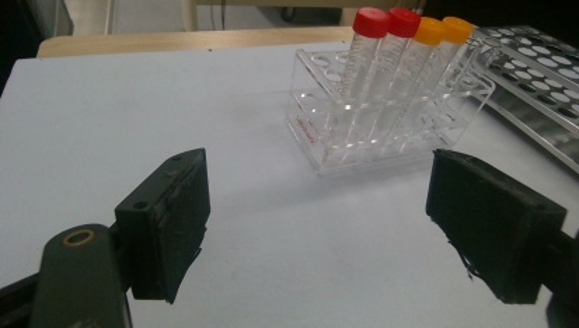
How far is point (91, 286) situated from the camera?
0.05 m

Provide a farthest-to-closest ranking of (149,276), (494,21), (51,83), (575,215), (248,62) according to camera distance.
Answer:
(494,21) → (248,62) → (51,83) → (575,215) → (149,276)

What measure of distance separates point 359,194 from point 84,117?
0.823 feet

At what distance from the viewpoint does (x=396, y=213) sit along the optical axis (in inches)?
9.47

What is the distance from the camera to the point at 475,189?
81mm

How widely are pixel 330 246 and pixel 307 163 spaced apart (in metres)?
0.08

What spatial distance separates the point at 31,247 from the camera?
18.2 centimetres

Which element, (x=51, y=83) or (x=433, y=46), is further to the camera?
(x=51, y=83)

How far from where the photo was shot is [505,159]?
0.31m

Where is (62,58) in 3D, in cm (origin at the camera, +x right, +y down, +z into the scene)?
(-25.0, -11.7, 33.0)

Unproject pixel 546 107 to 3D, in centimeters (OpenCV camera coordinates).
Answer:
(25.9, -5.7, 30.6)

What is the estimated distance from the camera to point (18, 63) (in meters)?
0.31

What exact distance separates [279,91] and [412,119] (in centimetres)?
14.9

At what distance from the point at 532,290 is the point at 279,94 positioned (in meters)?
0.29

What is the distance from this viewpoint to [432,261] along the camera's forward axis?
213mm

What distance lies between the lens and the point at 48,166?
0.743 ft

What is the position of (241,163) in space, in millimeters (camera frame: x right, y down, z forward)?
(-40, -1, 256)

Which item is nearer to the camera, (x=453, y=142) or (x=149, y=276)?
(x=149, y=276)

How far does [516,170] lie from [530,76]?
13.2cm

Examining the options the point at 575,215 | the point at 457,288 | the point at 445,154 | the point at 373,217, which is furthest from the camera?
the point at 575,215

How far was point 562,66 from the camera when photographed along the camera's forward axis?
1.005ft

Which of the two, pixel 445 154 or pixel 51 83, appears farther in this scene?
pixel 51 83

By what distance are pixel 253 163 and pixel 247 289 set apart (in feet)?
0.35
